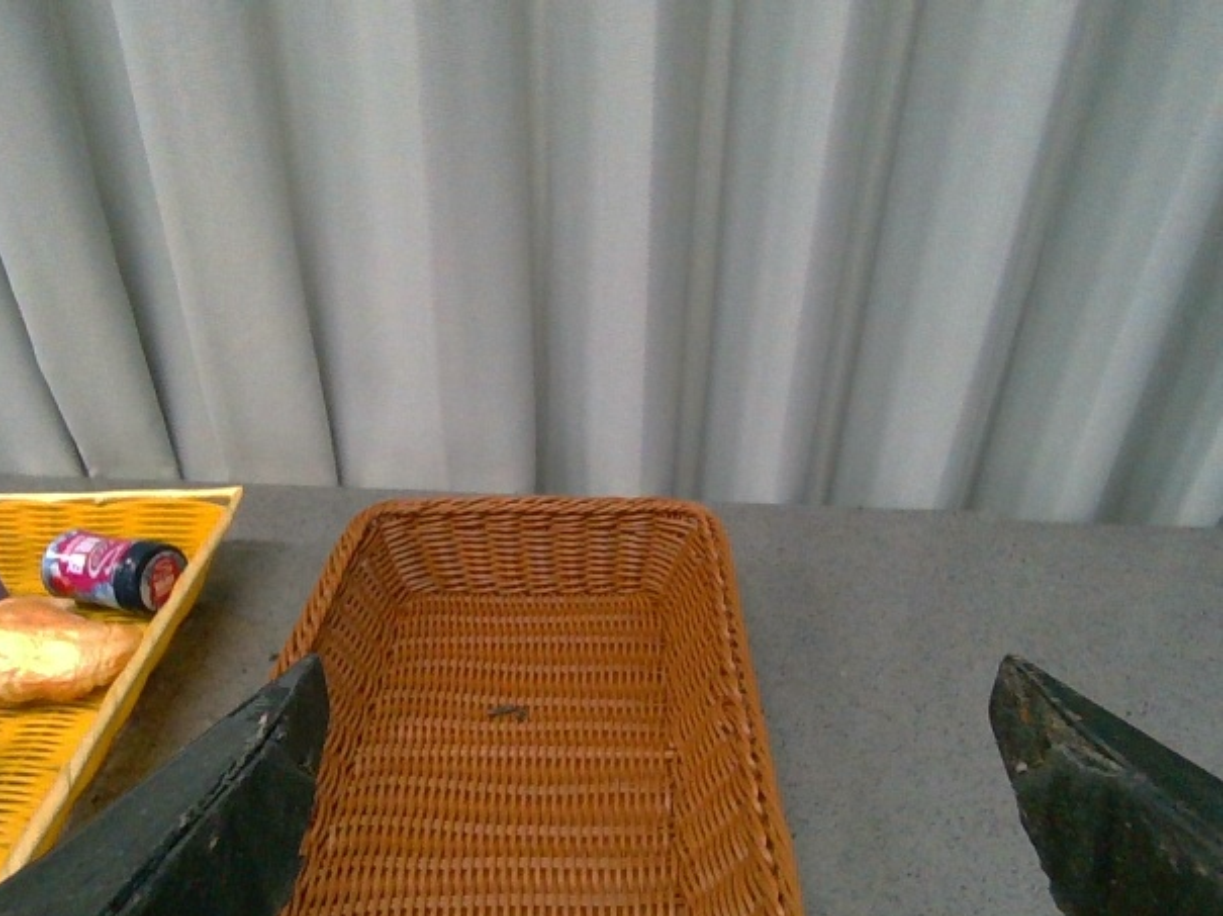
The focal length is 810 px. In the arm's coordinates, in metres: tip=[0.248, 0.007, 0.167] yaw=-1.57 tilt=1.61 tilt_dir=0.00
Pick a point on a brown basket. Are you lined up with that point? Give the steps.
Brown basket: pixel (546, 793)
Spot straight below the gripper: below the image
Offset right in the image: about -0.031 m
Offset up in the image: about 0.212 m
Image right, in the arm's axes = (cos(yaw), sin(yaw)) = (cos(-1.57), sin(-1.57)) = (0.001, -1.000)
Image up, in the arm's axes = (-sin(yaw), cos(yaw)) = (1.000, 0.001)
Move = offset right * image right + offset up * image up = -0.031 * (0.001, -1.000) + 0.212 * (1.000, 0.001) = (0.212, 0.031) m
New position = tip + move = (0.248, 0.007) + (0.212, 0.031) = (0.460, 0.038) m
Length of the move = sqrt(0.212^2 + 0.031^2) = 0.214 m
Lined up (within 0.02 m)? 0.214 >= 0.02, so no
